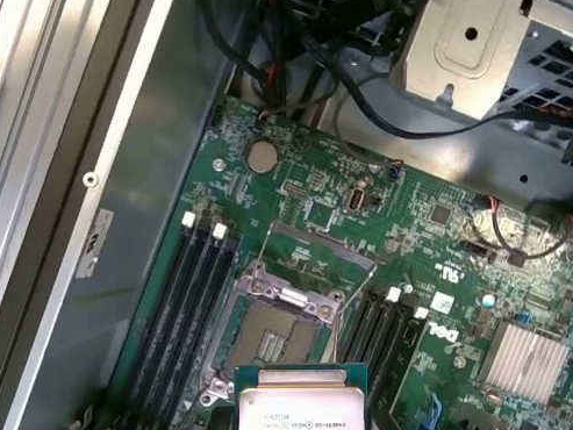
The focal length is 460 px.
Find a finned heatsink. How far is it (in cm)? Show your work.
Location: (524, 362)
Opposite edges: (489, 349), (557, 376)
Apparent span = √((557 - 489)² + (376 - 349)²) = 73 px
True span ≈ 4.7 cm
Depth = focal length · true span / apparent span = 460 · 4.7 / 73 = 29.6 cm
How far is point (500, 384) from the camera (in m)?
0.29
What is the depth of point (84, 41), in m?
0.31
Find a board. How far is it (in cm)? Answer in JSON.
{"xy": [413, 222], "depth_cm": 30.1}
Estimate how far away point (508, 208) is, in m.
0.30
